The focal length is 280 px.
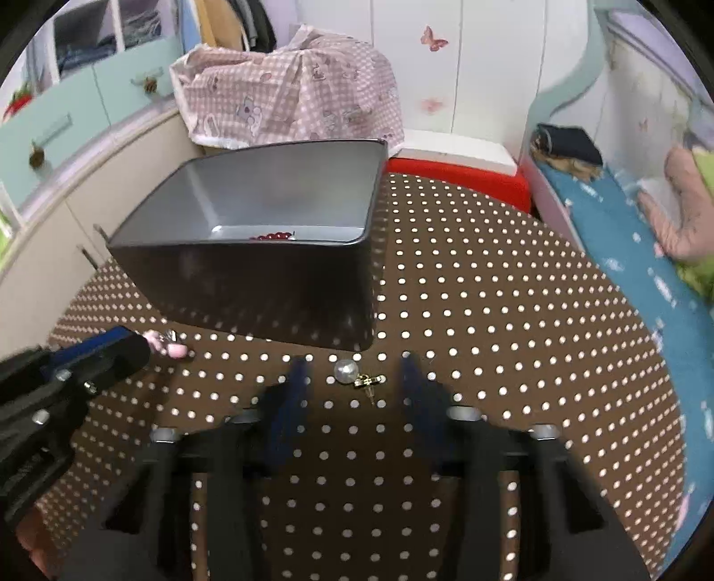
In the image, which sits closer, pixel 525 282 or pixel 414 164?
pixel 525 282

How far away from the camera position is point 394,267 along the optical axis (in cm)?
16.8

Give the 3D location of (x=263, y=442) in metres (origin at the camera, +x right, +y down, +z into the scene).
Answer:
(-0.025, 0.041, 0.068)

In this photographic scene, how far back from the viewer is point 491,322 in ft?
0.45

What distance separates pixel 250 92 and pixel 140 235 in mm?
660

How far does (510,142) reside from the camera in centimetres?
108.4

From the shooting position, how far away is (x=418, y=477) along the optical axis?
0.10 m

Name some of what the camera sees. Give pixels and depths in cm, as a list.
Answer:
- pearl earring (353,374): 12.0 cm

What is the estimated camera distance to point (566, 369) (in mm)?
115

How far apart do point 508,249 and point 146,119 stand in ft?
3.35

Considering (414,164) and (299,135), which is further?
(414,164)

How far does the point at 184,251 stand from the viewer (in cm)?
9.3

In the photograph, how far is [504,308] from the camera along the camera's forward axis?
144 mm

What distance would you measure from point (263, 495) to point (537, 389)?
14.0 cm

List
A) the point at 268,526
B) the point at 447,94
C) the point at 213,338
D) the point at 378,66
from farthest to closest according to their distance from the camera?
the point at 447,94, the point at 378,66, the point at 213,338, the point at 268,526

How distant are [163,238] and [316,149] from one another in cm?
11.4

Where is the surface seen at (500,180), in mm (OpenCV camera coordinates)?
(619, -484, 952)

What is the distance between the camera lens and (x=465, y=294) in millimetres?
152
